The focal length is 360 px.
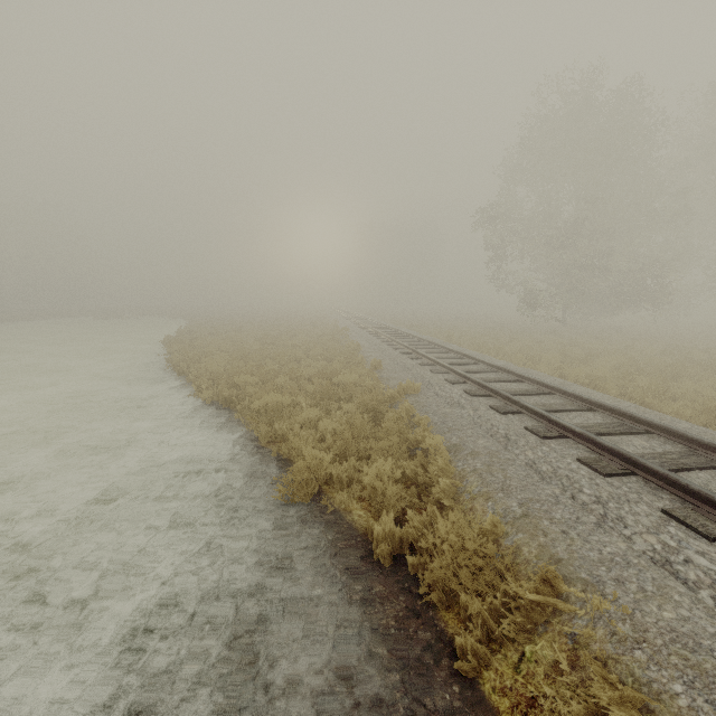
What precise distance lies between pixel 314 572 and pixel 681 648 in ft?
10.2

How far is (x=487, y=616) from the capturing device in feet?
9.82

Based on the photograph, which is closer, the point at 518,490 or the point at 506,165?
the point at 518,490

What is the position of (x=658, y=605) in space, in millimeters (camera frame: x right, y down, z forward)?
(2378, 1962, 2834)

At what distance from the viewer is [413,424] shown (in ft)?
23.7

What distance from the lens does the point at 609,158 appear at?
22.4m

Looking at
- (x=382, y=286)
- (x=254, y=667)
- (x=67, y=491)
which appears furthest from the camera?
(x=382, y=286)

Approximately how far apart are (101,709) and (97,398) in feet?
33.6

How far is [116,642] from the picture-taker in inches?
129

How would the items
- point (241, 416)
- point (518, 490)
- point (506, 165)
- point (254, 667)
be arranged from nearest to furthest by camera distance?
1. point (254, 667)
2. point (518, 490)
3. point (241, 416)
4. point (506, 165)

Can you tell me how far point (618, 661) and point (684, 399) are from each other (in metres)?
9.87

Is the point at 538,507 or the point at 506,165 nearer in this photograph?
the point at 538,507

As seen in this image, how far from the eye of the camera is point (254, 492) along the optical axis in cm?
554

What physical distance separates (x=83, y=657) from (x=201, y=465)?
343 centimetres

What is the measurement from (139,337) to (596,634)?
3058 cm

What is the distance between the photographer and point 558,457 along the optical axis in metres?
5.13

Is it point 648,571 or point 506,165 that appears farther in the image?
point 506,165

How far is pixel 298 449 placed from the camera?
6.54 meters

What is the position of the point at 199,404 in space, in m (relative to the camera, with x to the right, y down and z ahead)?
(-4.36, 1.28, 9.87)

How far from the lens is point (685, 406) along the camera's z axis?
830 centimetres

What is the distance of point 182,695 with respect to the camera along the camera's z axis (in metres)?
2.81
